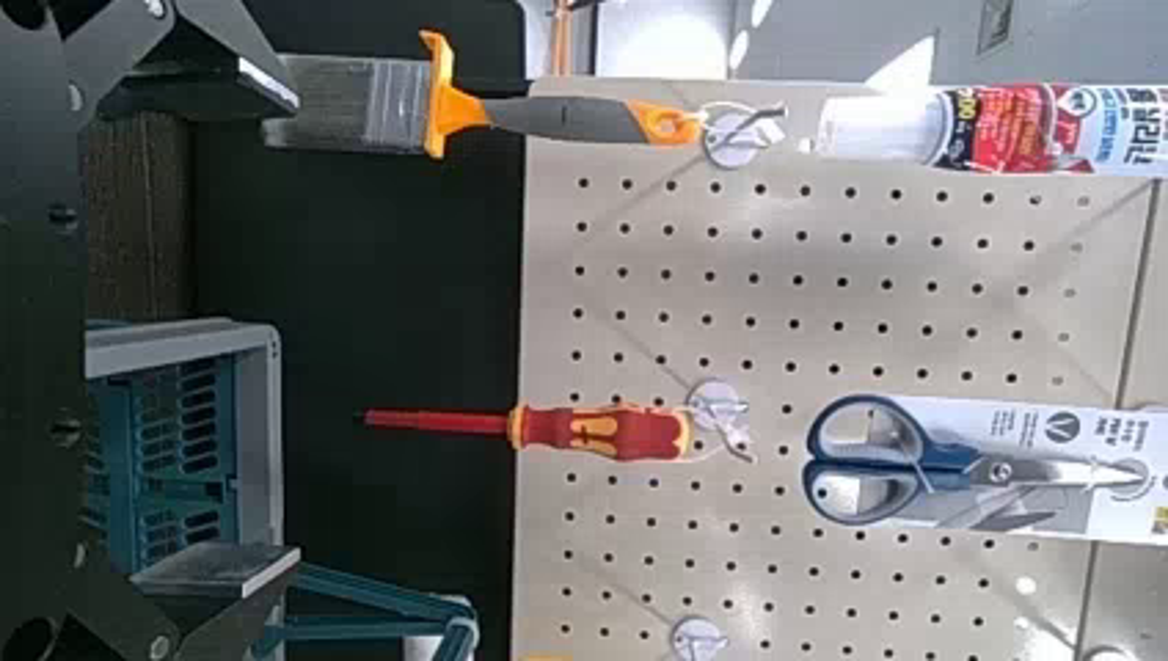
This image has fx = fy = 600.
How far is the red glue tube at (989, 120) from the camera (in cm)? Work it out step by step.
Physical span ~ 4.1 cm
Edges: (988, 172), (990, 87)
Span in the image = sqrt((990 - 988)**2 + (172 - 87)**2) = 85 px
Distance from the camera = focal length * physical span / span in the image = 600 * 4.1 / 85 = 28.9 cm
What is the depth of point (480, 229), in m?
0.421
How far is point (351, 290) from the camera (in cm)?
42.9
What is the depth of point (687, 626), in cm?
42.7
